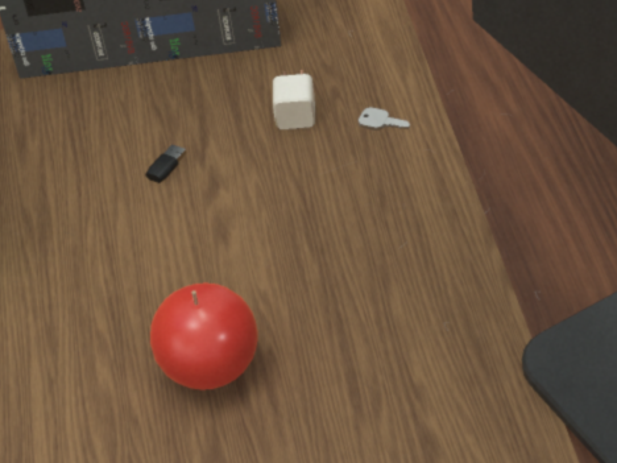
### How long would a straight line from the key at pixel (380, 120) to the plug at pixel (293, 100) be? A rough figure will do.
Roughly 6 cm.

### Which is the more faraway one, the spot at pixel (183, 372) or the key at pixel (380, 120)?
Probably the key at pixel (380, 120).

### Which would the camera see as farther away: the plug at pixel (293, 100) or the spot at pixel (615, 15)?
The plug at pixel (293, 100) is farther.

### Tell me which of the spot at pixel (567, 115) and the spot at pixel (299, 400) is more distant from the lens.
The spot at pixel (567, 115) is more distant.

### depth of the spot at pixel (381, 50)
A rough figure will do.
Maybe 110 cm.

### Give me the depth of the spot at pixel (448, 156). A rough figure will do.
Roughly 101 cm from the viewpoint.

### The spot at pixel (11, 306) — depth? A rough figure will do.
The depth is 96 cm.

